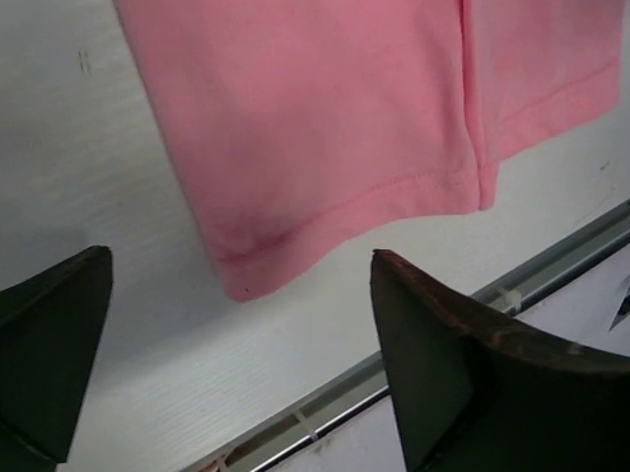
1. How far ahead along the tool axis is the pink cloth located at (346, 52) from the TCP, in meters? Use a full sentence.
Moving straight along its axis, the tool tip reaches the level of the pink cloth located at (346, 52) after 0.073 m.
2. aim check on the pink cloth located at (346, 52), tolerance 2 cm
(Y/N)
N
